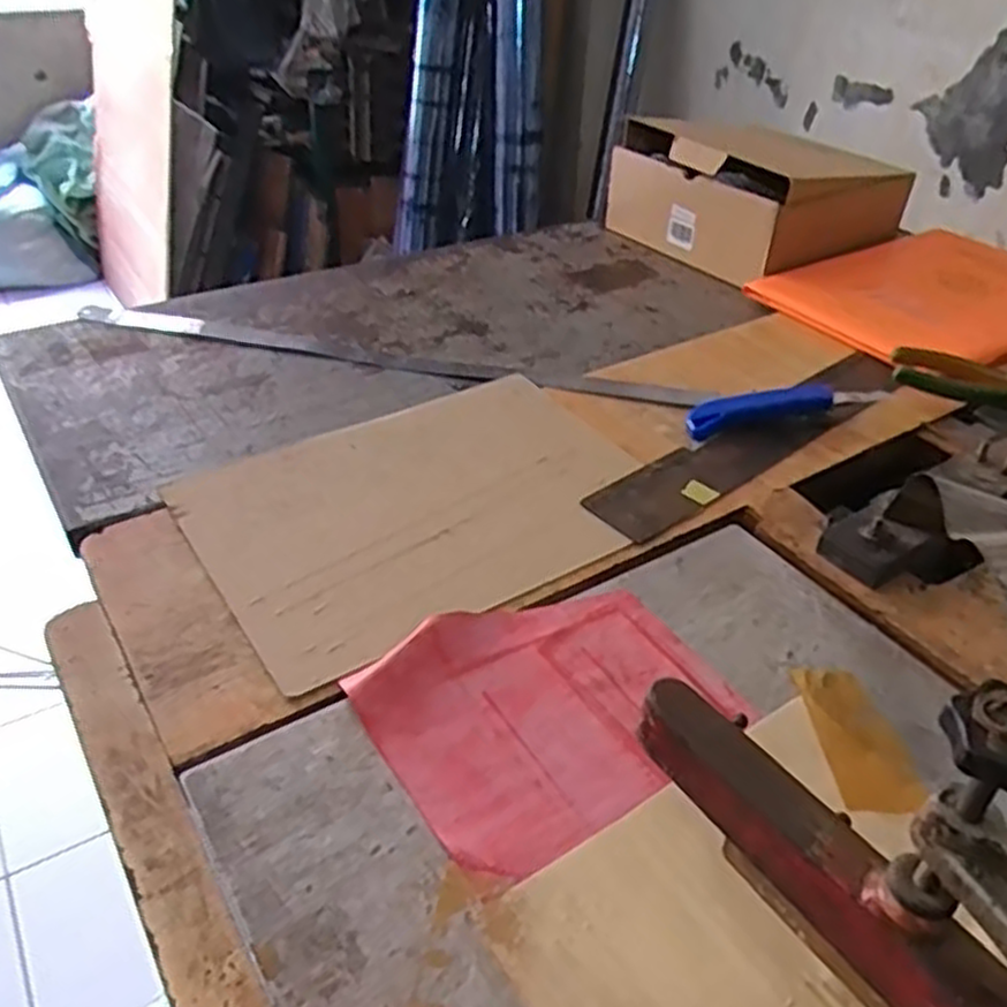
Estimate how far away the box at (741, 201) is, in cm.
105.3
